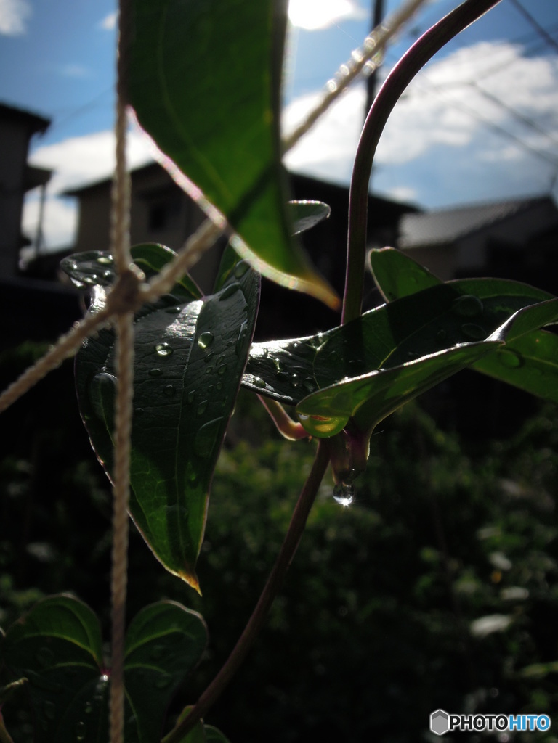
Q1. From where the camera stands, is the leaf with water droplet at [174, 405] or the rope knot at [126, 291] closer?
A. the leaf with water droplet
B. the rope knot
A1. B. the rope knot

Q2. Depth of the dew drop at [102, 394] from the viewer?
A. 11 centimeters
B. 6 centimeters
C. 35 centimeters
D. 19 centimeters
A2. D. 19 centimeters

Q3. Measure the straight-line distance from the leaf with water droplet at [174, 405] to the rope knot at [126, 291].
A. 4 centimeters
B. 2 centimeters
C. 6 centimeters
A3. A. 4 centimeters

